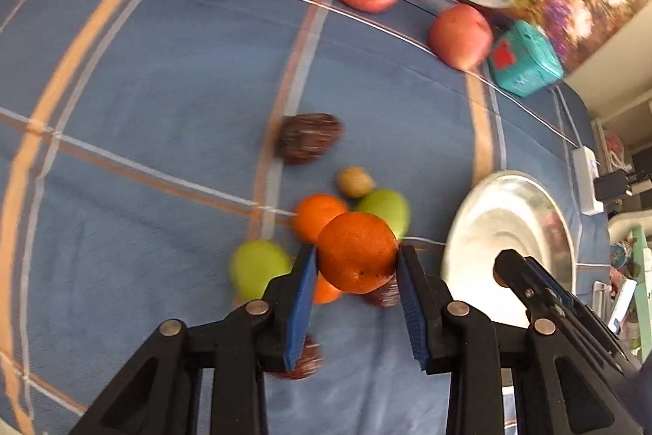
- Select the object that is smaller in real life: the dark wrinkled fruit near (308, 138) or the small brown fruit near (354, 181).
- the small brown fruit
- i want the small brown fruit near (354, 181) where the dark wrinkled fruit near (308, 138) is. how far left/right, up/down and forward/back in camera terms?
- left 3.2cm, up 3.0cm, back 1.7cm
